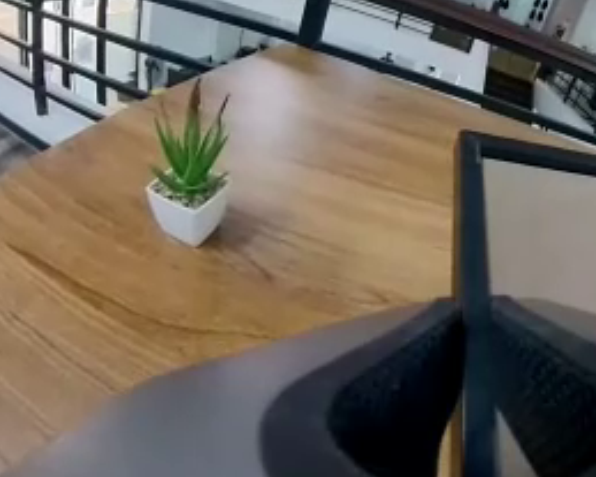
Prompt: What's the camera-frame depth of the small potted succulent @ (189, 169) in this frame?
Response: approx. 28.5 cm

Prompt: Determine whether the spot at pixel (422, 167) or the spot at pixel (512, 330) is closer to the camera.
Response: the spot at pixel (512, 330)

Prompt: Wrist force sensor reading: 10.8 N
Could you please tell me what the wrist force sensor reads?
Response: The wrist force sensor reads 10.8 N.

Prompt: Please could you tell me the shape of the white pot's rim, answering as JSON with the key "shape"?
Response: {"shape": "square"}

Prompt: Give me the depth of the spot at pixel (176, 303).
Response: approx. 28.4 cm

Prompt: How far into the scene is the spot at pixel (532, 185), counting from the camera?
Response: approx. 12.6 cm

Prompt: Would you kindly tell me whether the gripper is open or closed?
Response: I can't tell for certain from this view whether the gripper is open or closed.

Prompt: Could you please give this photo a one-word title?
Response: Tabletop

